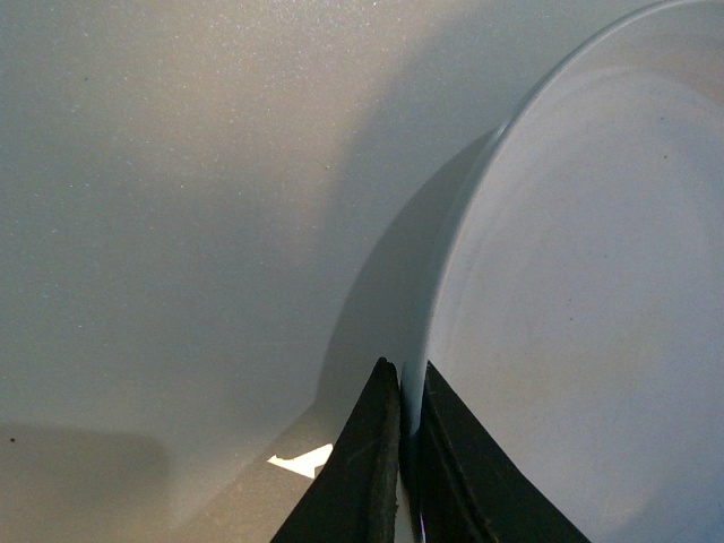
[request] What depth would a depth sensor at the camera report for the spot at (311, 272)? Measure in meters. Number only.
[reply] 0.107
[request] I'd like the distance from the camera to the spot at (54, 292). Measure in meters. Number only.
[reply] 0.090
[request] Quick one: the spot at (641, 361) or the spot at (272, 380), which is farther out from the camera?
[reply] spot at (641, 361)
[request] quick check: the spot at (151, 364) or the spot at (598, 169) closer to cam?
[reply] spot at (151, 364)
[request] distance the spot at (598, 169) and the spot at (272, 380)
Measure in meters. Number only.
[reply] 0.107
